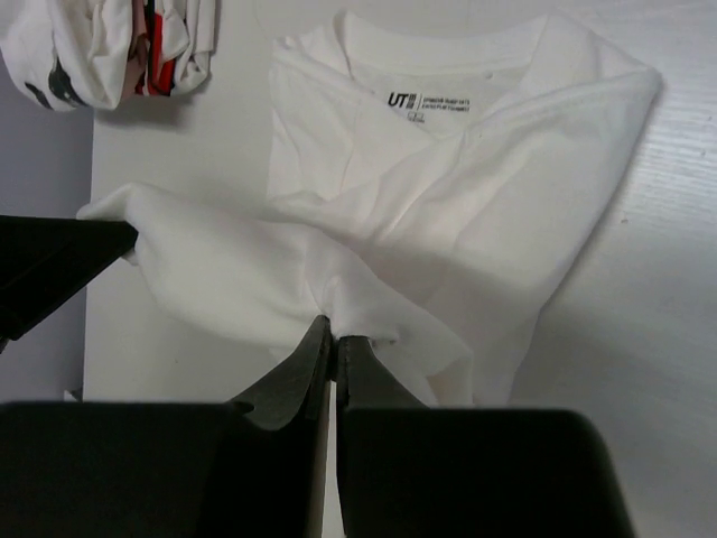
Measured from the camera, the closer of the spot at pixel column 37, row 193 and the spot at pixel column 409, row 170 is the spot at pixel column 409, row 170.
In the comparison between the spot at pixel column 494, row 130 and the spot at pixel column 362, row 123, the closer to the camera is the spot at pixel column 494, row 130.
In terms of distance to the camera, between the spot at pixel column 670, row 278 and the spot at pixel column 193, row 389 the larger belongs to the spot at pixel column 193, row 389.
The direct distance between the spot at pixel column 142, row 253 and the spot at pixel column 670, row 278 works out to 284 millimeters.
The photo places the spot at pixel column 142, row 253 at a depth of 240 millimeters.
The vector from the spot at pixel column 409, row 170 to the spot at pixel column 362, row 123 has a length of 58 millimeters.
